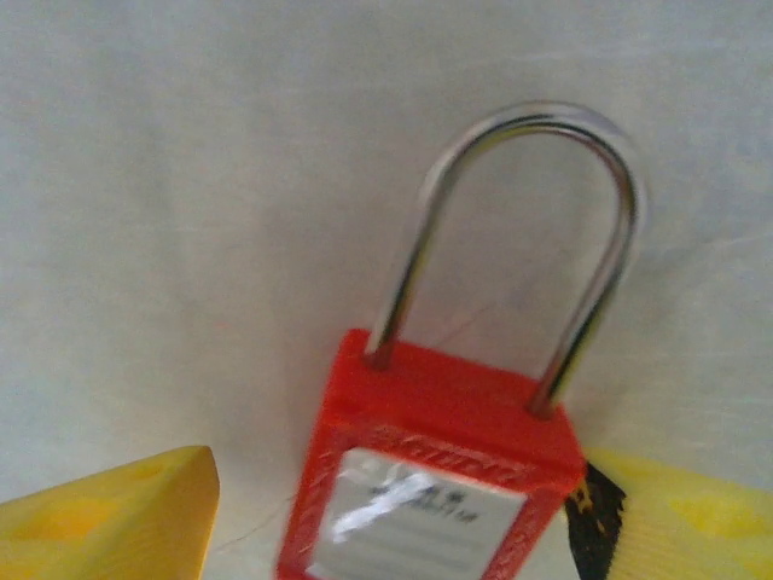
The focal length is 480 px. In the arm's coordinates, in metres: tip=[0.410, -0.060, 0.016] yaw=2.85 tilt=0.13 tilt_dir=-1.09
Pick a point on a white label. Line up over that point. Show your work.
White label: at (401, 520)
Spot straight below the gripper: (388, 470)
Offset right in the picture: about 0.003 m
Offset up in the picture: about 0.007 m (measured in the arm's xy plane; from this camera angle, the point appears below the landing spot)
Picture right, in the arm's axes = (cos(yaw), sin(yaw)) = (cos(2.85), sin(2.85)) = (-0.958, 0.287)
Picture up, in the arm's axes = (-sin(yaw), cos(yaw)) = (-0.287, -0.958)
Move = offset right * picture right + offset up * picture up = 0.003 * (-0.958, 0.287) + 0.007 * (-0.287, -0.958) = (-0.005, -0.006) m
New position = tip + move = (0.410, -0.060) + (-0.005, -0.006) = (0.405, -0.066) m
Length of the move = sqrt((-0.005)^2 + (-0.006)^2) = 0.008 m
Lined up before the move (within 0.02 m)? 0.008 < 0.02, so yes
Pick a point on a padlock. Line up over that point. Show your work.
Padlock: at (443, 459)
Spot straight below the gripper: (388, 470)
Offset right in the picture: about 0.010 m
Offset up in the picture: about 0.020 m
Picture right, in the arm's axes = (cos(yaw), sin(yaw)) = (cos(2.85), sin(2.85)) = (-0.958, 0.287)
Picture up, in the arm's axes = (-sin(yaw), cos(yaw)) = (-0.287, -0.958)
Move = offset right * picture right + offset up * picture up = 0.010 * (-0.958, 0.287) + 0.020 * (-0.287, -0.958) = (-0.015, -0.016) m
New position = tip + move = (0.410, -0.060) + (-0.015, -0.016) = (0.395, -0.076) m
Length of the move = sqrt((-0.015)^2 + (-0.016)^2) = 0.022 m
Lined up before the move (within 0.02 m)? 0.022 >= 0.02, so no
